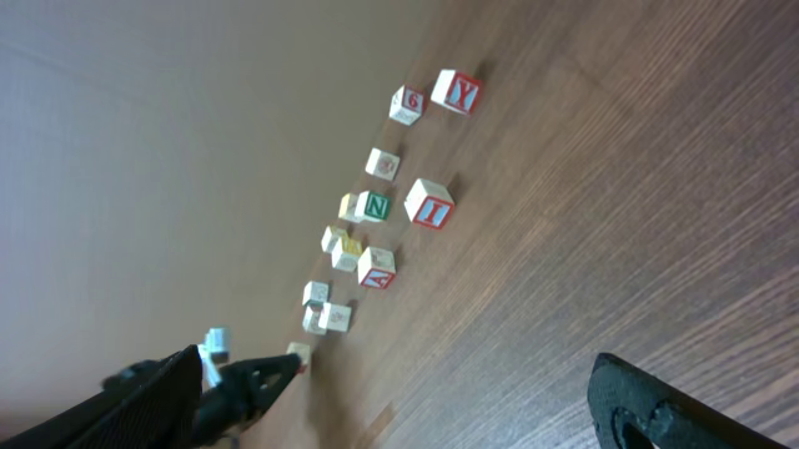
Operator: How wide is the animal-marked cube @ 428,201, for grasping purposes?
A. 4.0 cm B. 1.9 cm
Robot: A
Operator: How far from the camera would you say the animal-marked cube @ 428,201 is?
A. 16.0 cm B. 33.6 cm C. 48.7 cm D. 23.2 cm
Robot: B
